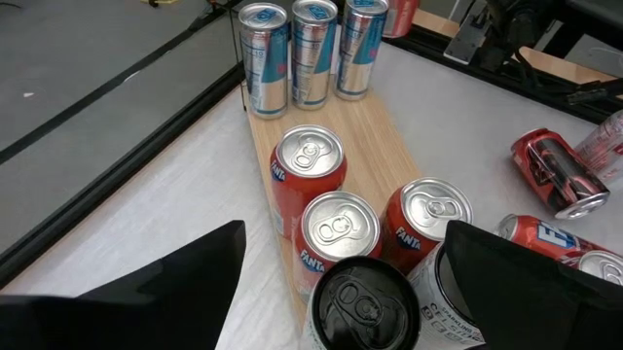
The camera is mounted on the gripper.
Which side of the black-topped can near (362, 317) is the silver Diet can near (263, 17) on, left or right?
left
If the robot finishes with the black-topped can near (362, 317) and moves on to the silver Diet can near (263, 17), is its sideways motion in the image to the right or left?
left
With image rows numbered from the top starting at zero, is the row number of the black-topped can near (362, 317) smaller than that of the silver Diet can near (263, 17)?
no
